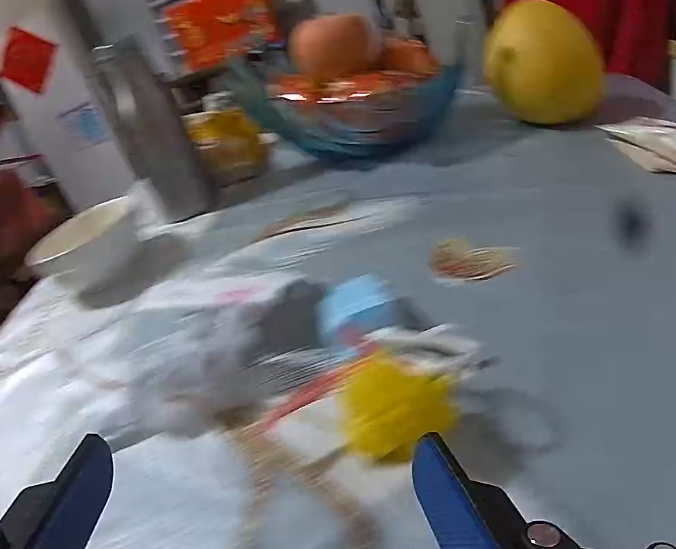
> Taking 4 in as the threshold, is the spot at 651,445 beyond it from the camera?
Yes.
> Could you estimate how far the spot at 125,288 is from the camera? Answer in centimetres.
38.3 cm.
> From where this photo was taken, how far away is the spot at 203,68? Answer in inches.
73.7 in.
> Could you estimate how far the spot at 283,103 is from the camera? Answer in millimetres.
436 mm.
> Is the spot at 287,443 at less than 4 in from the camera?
No.
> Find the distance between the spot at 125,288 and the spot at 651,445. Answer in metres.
0.398 m.
